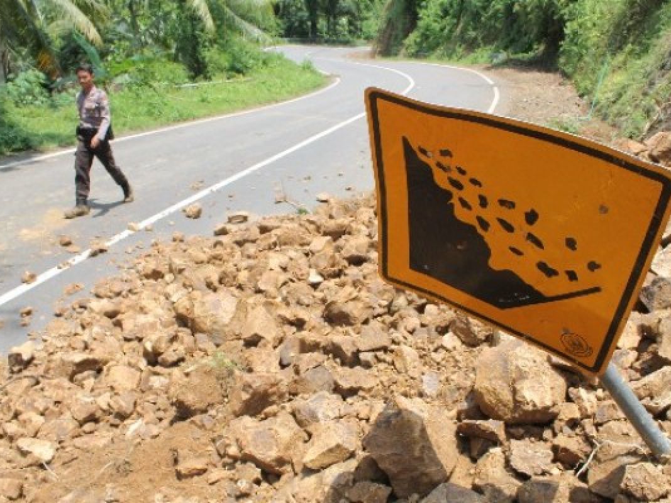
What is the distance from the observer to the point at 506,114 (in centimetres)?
1354

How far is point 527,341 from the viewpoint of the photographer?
175cm

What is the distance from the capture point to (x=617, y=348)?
306 centimetres

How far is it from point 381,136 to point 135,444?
231cm

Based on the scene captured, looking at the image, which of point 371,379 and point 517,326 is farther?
point 371,379

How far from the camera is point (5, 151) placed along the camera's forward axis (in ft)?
35.3

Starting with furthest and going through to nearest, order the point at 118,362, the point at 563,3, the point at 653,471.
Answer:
the point at 563,3 > the point at 118,362 > the point at 653,471

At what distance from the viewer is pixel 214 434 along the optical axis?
10.4 ft

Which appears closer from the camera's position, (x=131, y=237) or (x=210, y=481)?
(x=210, y=481)

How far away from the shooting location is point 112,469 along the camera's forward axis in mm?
3056

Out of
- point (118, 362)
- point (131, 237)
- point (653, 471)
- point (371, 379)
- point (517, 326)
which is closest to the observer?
point (517, 326)

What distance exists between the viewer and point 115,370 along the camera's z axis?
3704 mm

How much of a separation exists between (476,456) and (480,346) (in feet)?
2.63

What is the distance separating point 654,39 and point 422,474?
14.4 meters

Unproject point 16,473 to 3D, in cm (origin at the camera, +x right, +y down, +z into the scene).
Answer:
(-158, 110, 308)

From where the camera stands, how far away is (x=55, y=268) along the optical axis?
18.5ft

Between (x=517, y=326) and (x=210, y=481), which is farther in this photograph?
(x=210, y=481)

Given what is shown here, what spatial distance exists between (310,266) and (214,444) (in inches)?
73.4

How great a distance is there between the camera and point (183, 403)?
3.30m

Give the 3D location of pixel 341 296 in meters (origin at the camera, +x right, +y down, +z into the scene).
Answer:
(0.04, 0.30, 4.01)

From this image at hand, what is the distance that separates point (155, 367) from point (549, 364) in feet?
7.69

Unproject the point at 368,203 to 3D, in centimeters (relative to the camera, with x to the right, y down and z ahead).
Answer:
(34, -49, 624)

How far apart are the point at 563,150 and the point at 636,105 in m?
9.51
